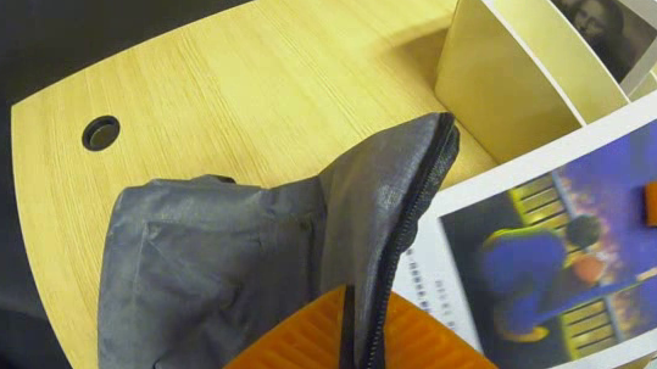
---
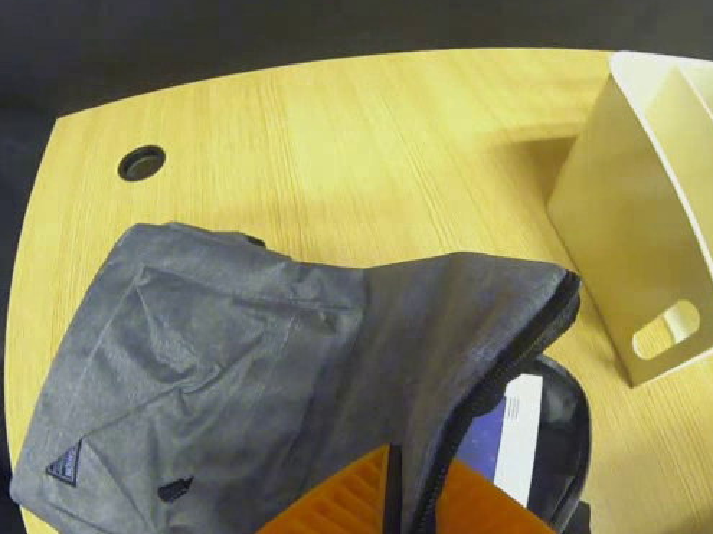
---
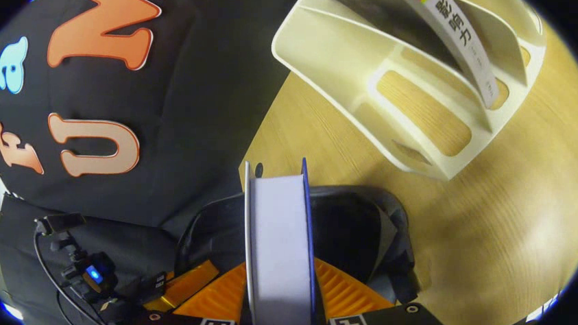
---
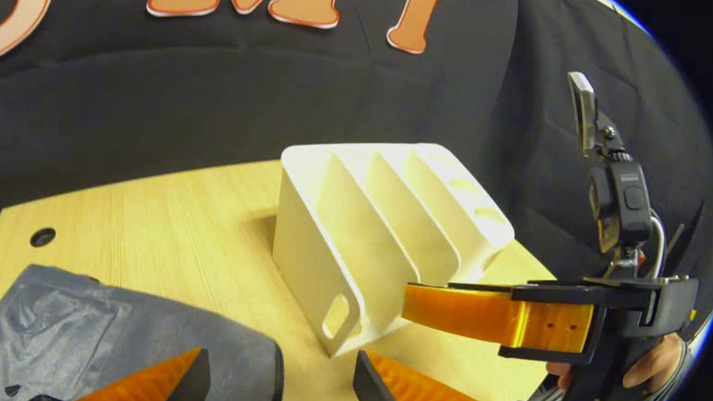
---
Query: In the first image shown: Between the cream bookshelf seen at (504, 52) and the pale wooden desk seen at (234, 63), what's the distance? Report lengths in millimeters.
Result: Best guess: 340 mm.
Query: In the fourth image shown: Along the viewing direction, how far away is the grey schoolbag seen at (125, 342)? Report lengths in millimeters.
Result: Somewhere near 207 mm.
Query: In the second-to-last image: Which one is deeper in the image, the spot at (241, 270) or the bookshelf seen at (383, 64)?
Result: The bookshelf seen at (383, 64) is further away.
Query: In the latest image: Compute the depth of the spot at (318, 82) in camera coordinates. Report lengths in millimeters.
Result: Looks like 618 mm.
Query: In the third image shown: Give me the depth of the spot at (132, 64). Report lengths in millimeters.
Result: Estimated at 360 mm.
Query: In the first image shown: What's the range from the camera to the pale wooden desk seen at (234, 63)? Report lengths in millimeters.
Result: Approximately 487 mm.
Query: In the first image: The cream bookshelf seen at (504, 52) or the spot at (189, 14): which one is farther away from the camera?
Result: The spot at (189, 14), by depth.
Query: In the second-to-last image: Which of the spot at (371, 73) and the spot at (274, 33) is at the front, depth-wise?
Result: That's the spot at (371, 73).
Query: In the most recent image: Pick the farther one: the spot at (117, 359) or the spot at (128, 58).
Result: The spot at (128, 58), it's more distant.
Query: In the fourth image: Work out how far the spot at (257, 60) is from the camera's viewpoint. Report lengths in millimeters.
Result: The depth is 491 mm.
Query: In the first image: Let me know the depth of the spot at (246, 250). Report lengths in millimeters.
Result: 341 mm, roughly.
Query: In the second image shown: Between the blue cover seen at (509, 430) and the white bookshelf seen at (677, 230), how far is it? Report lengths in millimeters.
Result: About 191 mm.
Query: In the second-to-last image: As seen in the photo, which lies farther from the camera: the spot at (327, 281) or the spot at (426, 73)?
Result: Farther: the spot at (426, 73)
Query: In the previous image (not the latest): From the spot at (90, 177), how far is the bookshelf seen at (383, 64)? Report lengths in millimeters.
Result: I'd say 916 mm.
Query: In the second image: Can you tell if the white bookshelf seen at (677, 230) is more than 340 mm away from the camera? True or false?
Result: False
